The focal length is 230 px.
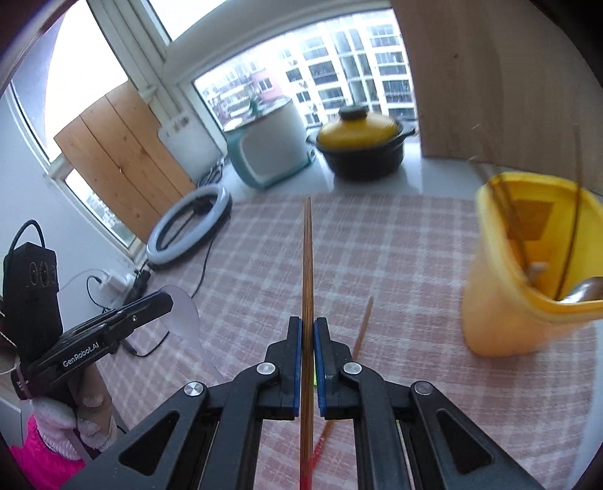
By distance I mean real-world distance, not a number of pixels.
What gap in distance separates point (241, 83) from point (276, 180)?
35.3 cm

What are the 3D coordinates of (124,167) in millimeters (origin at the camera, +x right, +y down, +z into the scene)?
(-465, -245, 433)

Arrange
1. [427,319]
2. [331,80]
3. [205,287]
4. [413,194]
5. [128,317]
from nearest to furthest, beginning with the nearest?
[128,317] → [427,319] → [413,194] → [205,287] → [331,80]

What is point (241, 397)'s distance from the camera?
6.3cm

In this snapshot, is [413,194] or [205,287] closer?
[413,194]

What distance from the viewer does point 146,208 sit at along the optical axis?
1.691 feet

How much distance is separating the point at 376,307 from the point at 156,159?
0.66 metres

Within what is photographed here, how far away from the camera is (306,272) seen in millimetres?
140

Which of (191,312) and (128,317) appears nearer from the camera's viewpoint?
(128,317)

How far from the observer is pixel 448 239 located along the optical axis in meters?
0.26

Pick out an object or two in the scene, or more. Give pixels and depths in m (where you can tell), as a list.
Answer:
- yellow cup [527,270]
- clear plastic spoon [185,310]
- wooden chopstick [307,264]: 0.142 m

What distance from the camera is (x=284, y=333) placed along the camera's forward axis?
0.883 ft

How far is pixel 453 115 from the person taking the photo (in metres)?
0.28

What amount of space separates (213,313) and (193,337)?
148mm

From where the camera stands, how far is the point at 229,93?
533 mm

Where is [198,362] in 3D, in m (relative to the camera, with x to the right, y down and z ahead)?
(-0.150, 0.143, 0.285)

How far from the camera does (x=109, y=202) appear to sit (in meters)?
0.42

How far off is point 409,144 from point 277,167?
0.29m
